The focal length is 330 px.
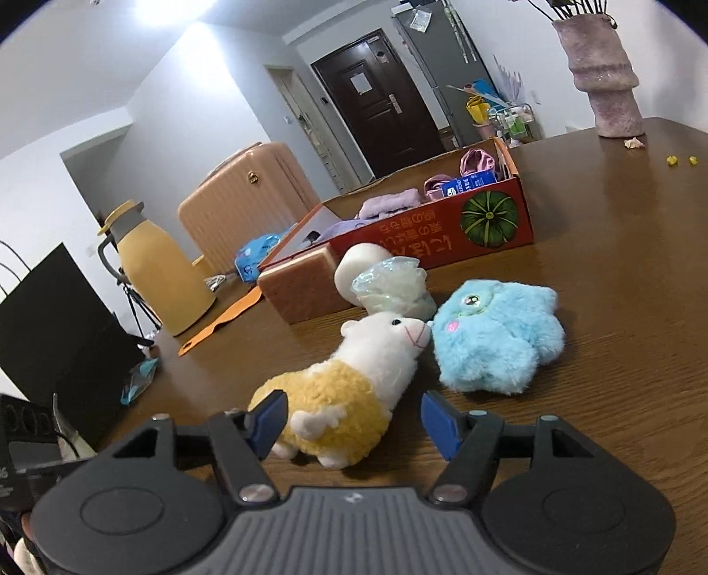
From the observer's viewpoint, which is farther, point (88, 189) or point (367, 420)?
point (88, 189)

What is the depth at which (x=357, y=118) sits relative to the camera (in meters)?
4.06

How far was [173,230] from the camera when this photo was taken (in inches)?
129.72

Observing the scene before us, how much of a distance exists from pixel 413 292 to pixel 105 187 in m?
4.63

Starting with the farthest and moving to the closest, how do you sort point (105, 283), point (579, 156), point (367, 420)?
1. point (105, 283)
2. point (579, 156)
3. point (367, 420)

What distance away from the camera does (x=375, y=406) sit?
0.591ft

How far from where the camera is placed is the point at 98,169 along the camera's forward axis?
2.91m

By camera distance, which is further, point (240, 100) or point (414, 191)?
point (240, 100)

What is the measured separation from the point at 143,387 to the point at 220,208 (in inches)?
16.28

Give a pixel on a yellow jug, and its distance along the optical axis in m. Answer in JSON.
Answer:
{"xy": [155, 274], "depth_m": 0.583}

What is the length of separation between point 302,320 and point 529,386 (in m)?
0.27

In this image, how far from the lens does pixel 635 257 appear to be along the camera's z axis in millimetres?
191

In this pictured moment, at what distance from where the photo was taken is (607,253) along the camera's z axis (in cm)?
21.4

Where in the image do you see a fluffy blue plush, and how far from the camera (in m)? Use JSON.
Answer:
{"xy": [496, 335], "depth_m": 0.174}

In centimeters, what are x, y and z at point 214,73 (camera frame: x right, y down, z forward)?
(-125.3, -219.6, 211.9)

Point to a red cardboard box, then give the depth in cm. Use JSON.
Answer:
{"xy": [425, 238], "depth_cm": 30.9}

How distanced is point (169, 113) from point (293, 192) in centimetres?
303.7

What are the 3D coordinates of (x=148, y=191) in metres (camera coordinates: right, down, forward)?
(-2.386, -1.471, 3.032)

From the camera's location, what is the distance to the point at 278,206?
636mm

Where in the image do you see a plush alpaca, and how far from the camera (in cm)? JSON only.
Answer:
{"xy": [354, 389], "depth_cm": 17.7}

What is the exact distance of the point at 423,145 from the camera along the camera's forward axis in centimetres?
411.6
